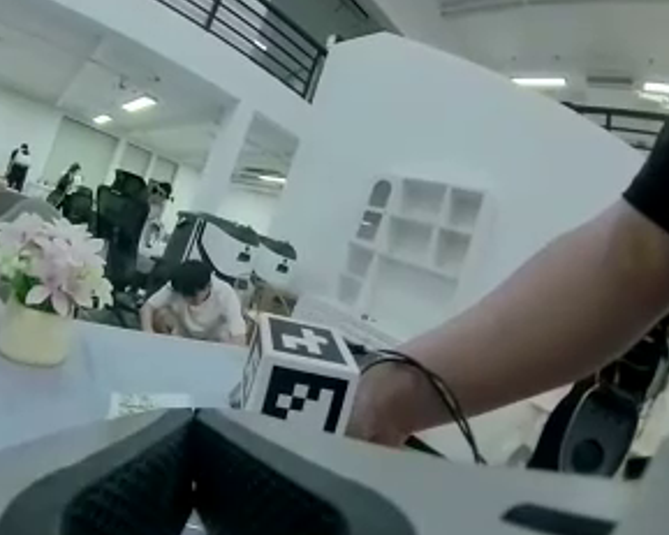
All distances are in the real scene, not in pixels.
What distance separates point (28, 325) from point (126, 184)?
2.01 meters

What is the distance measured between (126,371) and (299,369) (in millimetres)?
412

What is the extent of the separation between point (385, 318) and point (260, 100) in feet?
8.19

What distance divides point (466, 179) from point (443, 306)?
0.98m

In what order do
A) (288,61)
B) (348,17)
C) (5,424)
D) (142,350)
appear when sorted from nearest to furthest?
(5,424) < (142,350) < (288,61) < (348,17)

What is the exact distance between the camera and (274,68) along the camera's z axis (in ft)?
12.41

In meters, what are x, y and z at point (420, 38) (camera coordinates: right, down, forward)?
(1.612, -3.545, 5.238)

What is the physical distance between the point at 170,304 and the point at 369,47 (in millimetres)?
3419

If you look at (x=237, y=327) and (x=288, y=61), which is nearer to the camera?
(x=237, y=327)

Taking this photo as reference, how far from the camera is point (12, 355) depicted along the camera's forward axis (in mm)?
322

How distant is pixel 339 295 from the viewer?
306.9 centimetres

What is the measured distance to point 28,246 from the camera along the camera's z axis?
0.32 meters

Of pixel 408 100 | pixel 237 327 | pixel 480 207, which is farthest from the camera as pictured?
pixel 408 100

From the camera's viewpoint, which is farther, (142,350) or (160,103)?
(160,103)

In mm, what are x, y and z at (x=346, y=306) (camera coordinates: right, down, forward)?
(93, 303, 2820)

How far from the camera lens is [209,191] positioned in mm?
3308

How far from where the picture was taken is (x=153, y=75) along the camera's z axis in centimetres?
312.2

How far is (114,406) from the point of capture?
38.6 cm

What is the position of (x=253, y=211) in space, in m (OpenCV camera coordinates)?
(-1.543, -1.096, 6.731)

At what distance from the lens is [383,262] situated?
2990 millimetres

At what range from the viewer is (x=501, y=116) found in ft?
8.96

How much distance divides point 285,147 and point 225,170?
144.2 centimetres
